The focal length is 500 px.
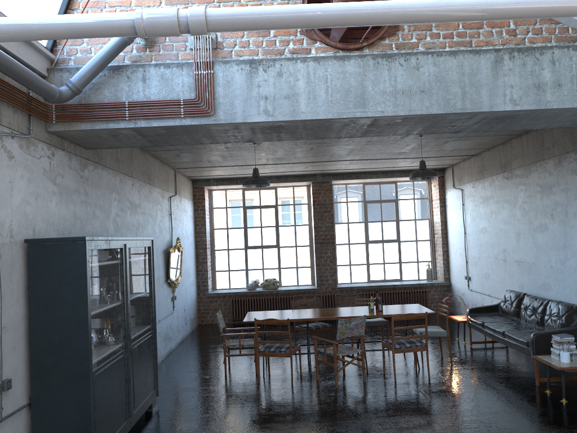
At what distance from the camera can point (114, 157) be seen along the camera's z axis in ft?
24.0

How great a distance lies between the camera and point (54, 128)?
17.1ft

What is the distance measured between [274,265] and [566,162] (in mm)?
8368

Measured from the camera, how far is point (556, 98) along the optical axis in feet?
17.2

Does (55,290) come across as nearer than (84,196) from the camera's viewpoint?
Yes

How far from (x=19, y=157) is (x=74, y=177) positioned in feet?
3.94

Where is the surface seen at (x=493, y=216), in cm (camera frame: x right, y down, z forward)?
(429, -1, 1045)

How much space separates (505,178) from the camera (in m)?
9.81

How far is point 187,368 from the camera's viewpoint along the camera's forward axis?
28.8 feet

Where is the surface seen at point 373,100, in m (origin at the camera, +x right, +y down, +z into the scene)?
(0.89, -1.22, 5.25)

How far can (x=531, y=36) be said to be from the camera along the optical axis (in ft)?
17.7

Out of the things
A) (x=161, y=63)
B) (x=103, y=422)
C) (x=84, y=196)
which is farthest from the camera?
(x=84, y=196)

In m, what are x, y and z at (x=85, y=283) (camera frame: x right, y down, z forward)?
(-1.87, 0.62, 4.62)

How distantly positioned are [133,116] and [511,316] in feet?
23.8

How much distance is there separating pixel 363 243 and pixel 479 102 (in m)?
9.23

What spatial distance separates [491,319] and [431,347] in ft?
4.24

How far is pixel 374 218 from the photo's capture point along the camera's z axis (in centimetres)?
1433

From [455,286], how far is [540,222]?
4.81 m

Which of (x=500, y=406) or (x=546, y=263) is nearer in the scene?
(x=500, y=406)

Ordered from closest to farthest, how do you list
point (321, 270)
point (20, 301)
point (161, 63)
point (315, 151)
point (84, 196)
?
1. point (20, 301)
2. point (161, 63)
3. point (84, 196)
4. point (315, 151)
5. point (321, 270)

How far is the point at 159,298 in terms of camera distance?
9504 millimetres

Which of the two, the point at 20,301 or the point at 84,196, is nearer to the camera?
the point at 20,301

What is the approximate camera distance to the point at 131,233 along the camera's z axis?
7956 mm
